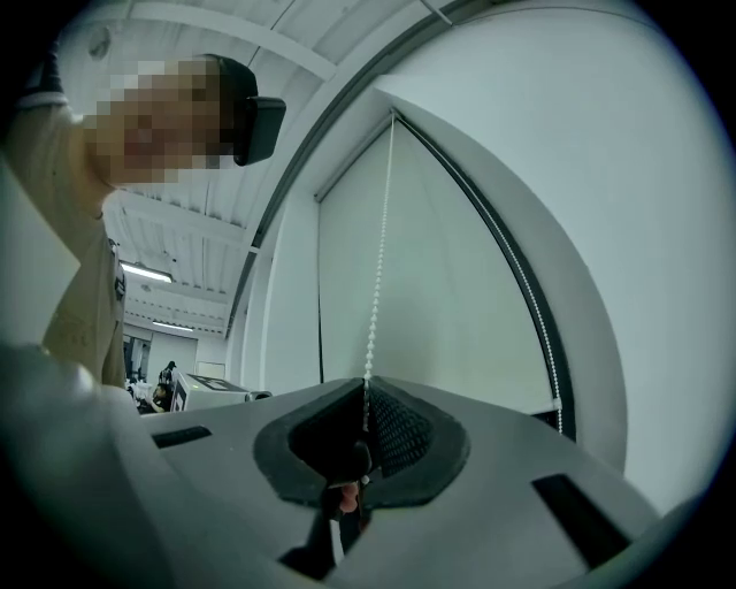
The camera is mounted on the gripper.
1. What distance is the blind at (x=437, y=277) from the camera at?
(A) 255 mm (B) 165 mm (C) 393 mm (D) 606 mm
C
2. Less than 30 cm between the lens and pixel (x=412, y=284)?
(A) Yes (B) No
B
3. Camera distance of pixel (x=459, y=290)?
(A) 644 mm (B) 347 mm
B
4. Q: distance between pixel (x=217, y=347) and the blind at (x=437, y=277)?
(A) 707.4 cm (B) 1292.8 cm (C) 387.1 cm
A
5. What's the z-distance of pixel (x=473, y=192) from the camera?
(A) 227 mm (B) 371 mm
B
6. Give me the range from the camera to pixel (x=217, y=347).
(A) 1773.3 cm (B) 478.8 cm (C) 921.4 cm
B
